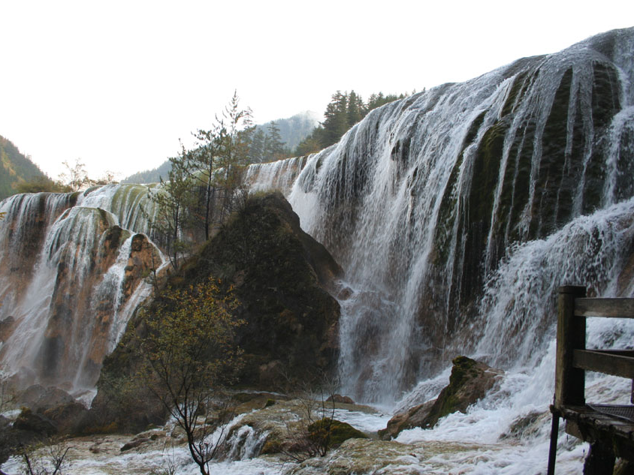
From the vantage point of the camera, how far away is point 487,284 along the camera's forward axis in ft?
45.5

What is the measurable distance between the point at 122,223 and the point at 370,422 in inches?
1184

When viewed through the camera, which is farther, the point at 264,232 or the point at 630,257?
the point at 264,232

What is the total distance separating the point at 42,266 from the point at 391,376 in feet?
100

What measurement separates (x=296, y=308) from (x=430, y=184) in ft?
23.9

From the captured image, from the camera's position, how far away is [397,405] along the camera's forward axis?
14657mm

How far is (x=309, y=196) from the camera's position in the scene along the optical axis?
90.0 ft

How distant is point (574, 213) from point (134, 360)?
17.2 metres

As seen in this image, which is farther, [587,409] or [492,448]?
[492,448]

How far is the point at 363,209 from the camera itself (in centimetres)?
2308

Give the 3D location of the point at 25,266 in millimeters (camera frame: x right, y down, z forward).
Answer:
(-22962, 2302, 35602)

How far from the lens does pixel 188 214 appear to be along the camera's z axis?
28.2m

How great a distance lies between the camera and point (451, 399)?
32.9ft

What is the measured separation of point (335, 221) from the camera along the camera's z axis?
973 inches

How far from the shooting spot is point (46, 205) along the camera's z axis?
3709cm

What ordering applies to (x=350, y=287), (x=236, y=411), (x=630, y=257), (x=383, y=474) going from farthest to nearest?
(x=350, y=287) > (x=236, y=411) > (x=630, y=257) > (x=383, y=474)

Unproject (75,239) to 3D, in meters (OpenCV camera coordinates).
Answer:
(-15.80, 0.10, 29.67)

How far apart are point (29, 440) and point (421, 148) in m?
18.2

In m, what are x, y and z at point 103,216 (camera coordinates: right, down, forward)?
(-14.82, -1.46, 31.49)

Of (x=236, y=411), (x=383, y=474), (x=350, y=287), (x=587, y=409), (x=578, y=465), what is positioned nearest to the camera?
(x=587, y=409)

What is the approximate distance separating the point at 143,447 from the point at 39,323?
21.8 meters

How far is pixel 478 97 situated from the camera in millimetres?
19270

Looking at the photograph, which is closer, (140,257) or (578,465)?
(578,465)
